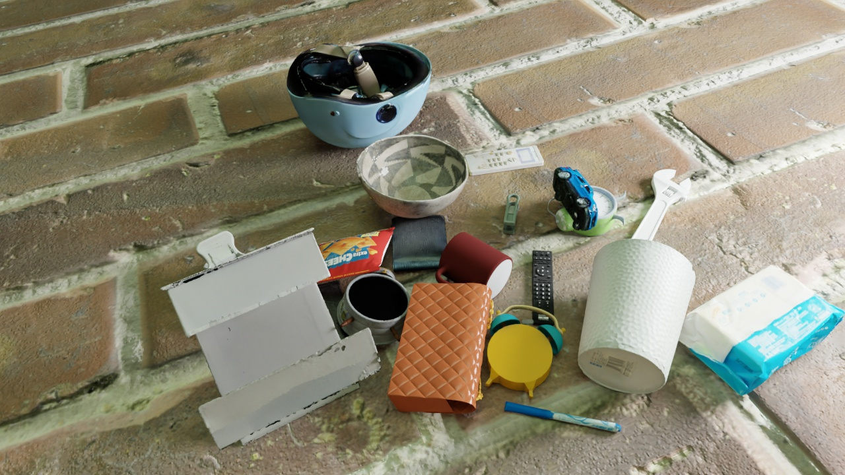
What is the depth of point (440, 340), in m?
0.766
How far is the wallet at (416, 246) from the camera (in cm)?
96.5
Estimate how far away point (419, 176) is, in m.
0.952
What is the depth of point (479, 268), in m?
0.843
